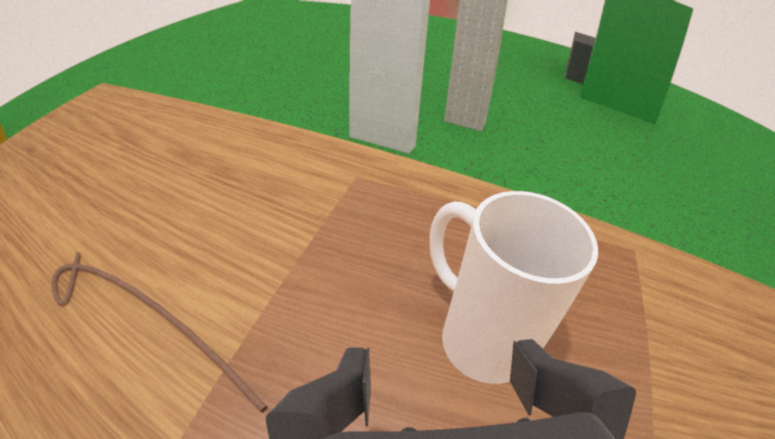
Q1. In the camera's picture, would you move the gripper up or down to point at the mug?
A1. Up in the wrist-cam view.

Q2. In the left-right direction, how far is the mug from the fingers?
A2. 35 millimeters right, more or less.

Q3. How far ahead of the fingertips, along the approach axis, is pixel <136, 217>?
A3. 200 millimeters or so.

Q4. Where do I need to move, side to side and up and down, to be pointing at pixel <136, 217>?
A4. Adjust 287 millimeters left and 43 millimeters up.

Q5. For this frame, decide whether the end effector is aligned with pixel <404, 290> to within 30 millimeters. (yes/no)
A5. Yes

